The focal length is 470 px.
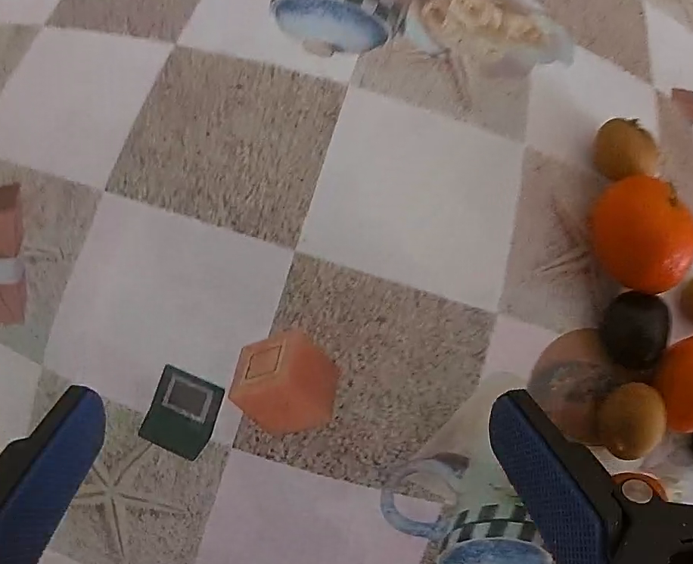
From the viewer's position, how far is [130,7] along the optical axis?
0.482 feet

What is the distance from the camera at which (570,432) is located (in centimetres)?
14.1

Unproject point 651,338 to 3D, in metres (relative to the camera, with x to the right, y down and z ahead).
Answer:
(0.103, 0.020, 0.132)

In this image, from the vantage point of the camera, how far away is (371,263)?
14.2 centimetres

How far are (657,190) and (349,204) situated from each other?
0.336ft

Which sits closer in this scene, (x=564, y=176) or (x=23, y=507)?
(x=23, y=507)

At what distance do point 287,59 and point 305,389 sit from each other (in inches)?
4.38

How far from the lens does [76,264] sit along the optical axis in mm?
131

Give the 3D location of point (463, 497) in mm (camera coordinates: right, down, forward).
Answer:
(38, 68, 133)

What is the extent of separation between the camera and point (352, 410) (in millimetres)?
134

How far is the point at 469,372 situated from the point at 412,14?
0.133 m

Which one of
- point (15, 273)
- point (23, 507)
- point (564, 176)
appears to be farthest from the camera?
point (564, 176)

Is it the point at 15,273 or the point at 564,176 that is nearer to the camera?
the point at 15,273

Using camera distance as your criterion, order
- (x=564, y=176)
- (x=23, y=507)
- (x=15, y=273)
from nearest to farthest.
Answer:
(x=23, y=507) → (x=15, y=273) → (x=564, y=176)

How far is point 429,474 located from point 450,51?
14.8 centimetres

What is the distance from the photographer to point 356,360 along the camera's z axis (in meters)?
0.137

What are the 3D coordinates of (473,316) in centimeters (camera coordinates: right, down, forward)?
(4.0, 1.1, 14.3)

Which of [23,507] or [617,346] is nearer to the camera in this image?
[23,507]

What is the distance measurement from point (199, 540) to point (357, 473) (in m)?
0.053

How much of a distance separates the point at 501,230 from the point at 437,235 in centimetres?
2.3

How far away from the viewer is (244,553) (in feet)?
0.405

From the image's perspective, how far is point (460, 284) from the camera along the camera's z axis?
144 millimetres

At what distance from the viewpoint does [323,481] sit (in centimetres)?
12.9
